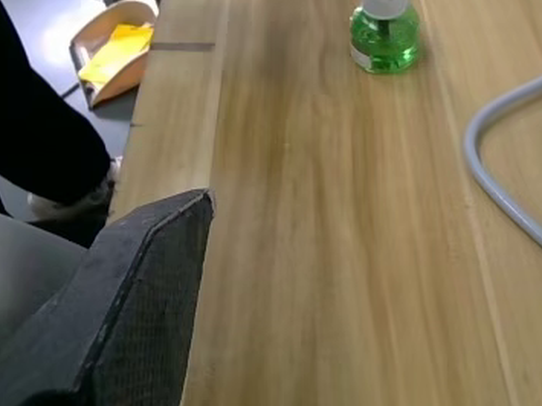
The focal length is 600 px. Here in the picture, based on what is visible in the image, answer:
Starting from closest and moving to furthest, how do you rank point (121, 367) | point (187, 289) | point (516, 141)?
1. point (121, 367)
2. point (187, 289)
3. point (516, 141)

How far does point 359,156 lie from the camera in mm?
338

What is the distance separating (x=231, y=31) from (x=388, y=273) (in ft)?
0.712

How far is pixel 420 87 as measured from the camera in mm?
360

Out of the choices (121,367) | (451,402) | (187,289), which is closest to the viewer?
(121,367)

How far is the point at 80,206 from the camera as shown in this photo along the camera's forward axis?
1138 millimetres

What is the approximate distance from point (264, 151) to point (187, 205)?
0.257m

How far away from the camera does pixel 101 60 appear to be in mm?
1396

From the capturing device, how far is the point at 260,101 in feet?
1.232

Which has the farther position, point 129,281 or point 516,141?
point 516,141

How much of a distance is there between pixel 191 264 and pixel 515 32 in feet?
1.151

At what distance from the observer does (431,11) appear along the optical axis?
400 millimetres

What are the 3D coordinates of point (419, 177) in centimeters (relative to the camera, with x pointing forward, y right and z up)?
(32.2, 8.1, 1.4)

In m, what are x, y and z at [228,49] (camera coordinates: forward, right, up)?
(0.408, -0.029, 0.105)

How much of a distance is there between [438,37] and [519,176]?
0.123 meters

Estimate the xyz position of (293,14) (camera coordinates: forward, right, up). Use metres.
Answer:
(0.419, 0.016, 0.135)

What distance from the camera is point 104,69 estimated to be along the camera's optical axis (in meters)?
1.377

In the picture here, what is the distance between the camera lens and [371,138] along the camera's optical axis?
0.344 metres

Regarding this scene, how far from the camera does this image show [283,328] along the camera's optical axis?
11.30 inches

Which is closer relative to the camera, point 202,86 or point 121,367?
point 121,367

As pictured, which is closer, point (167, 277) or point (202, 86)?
point (167, 277)

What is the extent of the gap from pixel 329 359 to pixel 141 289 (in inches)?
8.38

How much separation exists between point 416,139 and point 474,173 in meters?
0.041
